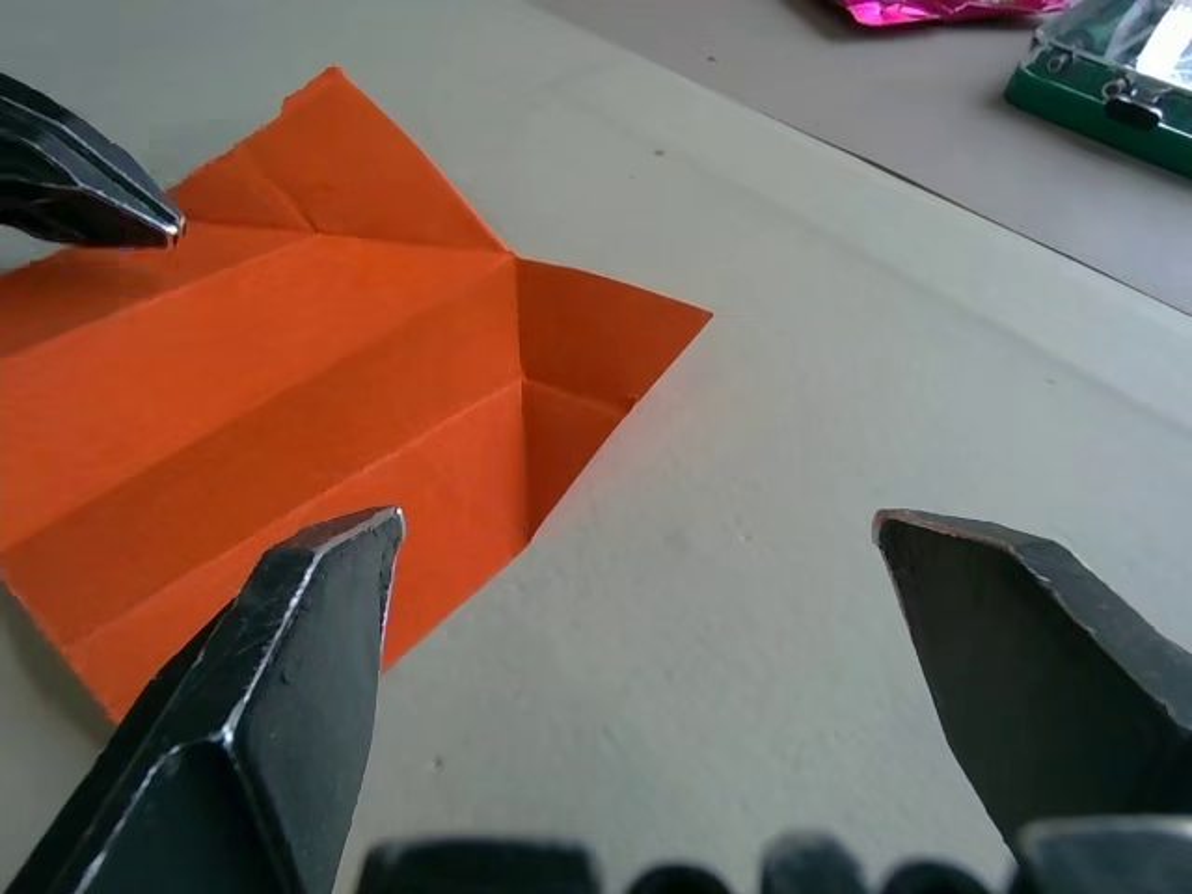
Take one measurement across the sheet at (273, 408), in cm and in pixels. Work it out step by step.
Actual span ≈ 14.3 cm
Opposite edges: (26, 606), (493, 232)
Span in the image = sqrt((493 - 26)^2 + (606 - 232)^2) = 598 px
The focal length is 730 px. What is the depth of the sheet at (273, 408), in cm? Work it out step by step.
Depth = focal length * actual span / span in the image = 730 * 14.3 / 598 = 17.5 cm
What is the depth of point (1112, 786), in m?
0.063
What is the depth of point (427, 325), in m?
0.195
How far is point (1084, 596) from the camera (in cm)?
7.0
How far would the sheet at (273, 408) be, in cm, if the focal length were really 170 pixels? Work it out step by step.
Depth = focal length * actual span / span in the image = 170 * 14.3 / 598 = 4.1 cm
